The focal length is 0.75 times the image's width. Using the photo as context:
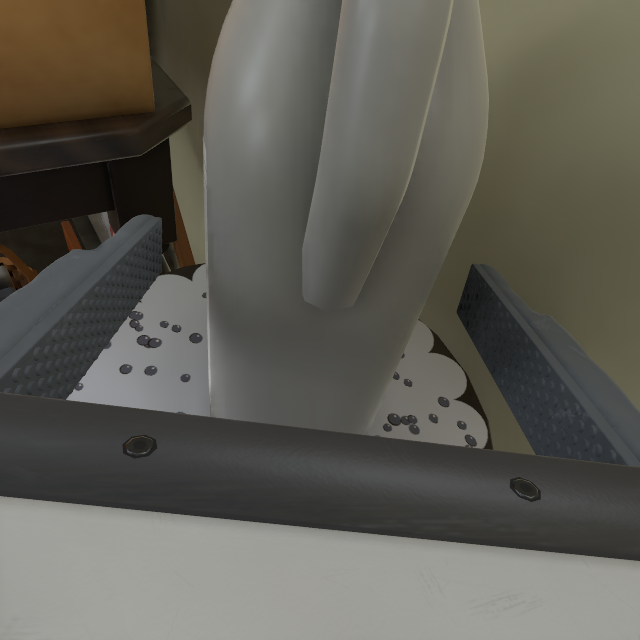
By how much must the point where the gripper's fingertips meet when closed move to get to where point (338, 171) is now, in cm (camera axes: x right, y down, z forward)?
(0.5, -0.8, -10.6)

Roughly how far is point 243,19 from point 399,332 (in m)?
0.10

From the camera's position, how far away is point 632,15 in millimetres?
241

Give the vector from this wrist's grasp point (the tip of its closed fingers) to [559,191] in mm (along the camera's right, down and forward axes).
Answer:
(149, -57, 93)

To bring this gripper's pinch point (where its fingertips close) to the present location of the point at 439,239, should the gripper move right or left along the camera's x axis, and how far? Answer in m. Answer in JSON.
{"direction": "right", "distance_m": 0.036}

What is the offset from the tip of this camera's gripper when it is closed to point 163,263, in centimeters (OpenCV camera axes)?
(-15.2, -3.3, 27.2)

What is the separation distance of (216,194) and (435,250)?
0.07 meters

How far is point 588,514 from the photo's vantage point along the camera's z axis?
73mm

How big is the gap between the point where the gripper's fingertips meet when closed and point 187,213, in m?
0.82

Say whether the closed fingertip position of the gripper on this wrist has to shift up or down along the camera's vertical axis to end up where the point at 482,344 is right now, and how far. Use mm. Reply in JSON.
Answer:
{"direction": "down", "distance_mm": 32}

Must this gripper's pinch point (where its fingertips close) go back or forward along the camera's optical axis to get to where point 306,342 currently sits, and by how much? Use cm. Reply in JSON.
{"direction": "back", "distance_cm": 4.2}

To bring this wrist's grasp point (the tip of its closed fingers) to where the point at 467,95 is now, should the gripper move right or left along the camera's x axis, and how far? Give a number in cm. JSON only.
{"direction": "right", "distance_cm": 3.9}

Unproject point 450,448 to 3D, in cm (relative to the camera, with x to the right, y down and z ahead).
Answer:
(2.2, 2.1, 8.1)

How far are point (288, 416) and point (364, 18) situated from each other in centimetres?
14.8

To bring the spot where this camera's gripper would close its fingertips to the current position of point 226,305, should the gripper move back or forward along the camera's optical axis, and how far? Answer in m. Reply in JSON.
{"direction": "back", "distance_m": 0.042}

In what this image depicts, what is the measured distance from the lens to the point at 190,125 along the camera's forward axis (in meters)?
0.80

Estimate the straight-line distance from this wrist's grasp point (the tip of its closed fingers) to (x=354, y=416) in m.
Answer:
0.07

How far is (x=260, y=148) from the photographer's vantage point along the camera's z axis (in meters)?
0.12

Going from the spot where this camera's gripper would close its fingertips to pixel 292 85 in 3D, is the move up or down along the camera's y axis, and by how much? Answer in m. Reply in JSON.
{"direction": "up", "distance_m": 0.033}

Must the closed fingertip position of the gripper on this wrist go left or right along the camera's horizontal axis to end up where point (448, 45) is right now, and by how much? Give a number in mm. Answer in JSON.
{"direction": "right", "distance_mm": 33}
